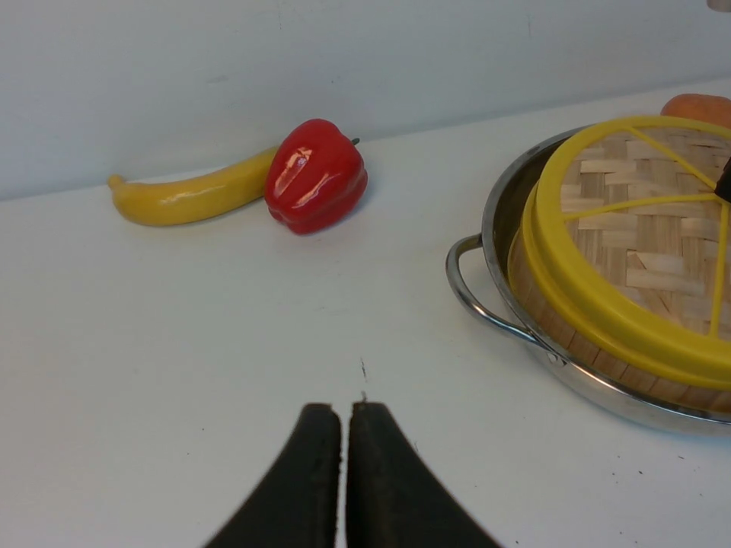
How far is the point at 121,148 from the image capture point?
612mm

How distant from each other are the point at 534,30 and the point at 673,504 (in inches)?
16.18

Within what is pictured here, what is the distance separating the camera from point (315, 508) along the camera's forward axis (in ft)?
0.265

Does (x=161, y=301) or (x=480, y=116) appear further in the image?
(x=480, y=116)

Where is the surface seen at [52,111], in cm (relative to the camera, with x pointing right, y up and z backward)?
(-26.4, 13.7, -57.0)

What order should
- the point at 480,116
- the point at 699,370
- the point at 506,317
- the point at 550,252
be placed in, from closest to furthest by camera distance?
the point at 699,370, the point at 550,252, the point at 506,317, the point at 480,116

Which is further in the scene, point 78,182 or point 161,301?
point 78,182

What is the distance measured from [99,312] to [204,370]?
107 millimetres

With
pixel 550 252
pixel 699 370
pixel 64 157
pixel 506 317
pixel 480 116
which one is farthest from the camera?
pixel 480 116

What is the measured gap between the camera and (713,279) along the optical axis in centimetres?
42.4

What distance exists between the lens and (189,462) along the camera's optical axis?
0.444 m

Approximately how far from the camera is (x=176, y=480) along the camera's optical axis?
0.435 m

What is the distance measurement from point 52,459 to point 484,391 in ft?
0.965

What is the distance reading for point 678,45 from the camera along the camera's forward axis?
26.73 inches

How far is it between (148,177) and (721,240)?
0.477 meters

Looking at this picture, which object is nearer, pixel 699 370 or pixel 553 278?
pixel 699 370

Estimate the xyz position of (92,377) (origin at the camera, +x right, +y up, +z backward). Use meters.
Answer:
(-0.197, -0.075, -0.488)

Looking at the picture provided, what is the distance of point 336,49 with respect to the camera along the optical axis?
0.593 m

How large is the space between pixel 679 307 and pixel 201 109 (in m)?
0.413

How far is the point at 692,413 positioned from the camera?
0.393 meters

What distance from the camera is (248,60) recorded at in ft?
1.902

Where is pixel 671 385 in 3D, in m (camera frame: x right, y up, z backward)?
(0.179, -0.065, -0.413)

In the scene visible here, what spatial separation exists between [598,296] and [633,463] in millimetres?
114
